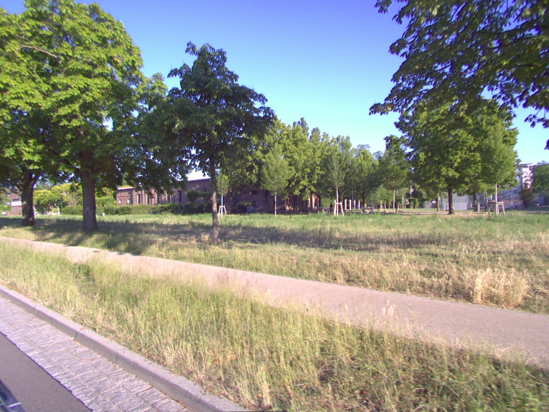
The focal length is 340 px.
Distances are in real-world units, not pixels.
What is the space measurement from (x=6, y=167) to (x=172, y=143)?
17.0 m

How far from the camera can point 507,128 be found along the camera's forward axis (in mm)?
26693

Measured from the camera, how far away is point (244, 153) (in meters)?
11.4

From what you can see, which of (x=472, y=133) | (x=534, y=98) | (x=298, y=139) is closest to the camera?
(x=534, y=98)

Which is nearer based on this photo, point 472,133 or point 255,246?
point 255,246

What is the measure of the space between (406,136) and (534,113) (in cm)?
2194

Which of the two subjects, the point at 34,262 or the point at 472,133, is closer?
the point at 34,262

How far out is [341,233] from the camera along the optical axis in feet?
38.4

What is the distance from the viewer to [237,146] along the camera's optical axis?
1125cm

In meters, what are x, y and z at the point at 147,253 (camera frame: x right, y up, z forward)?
(-3.47, -1.27, 9.17)

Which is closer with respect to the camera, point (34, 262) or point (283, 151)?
point (34, 262)

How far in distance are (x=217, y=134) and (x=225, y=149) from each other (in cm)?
124

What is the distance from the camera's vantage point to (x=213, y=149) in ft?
34.2

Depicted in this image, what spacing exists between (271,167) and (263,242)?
23.9 m

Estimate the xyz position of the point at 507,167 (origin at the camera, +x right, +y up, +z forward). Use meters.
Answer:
(14.50, 2.34, 22.16)

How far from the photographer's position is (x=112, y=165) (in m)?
17.6

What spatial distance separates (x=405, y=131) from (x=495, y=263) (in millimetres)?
29137

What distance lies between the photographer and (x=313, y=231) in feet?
40.8

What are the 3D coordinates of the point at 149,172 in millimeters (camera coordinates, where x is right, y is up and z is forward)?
(-6464, 1679, 17328)

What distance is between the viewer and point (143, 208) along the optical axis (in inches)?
2414

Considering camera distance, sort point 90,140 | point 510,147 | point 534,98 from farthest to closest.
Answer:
point 510,147
point 90,140
point 534,98

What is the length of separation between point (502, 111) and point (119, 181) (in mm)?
19595

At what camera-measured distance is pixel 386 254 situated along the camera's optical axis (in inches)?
270
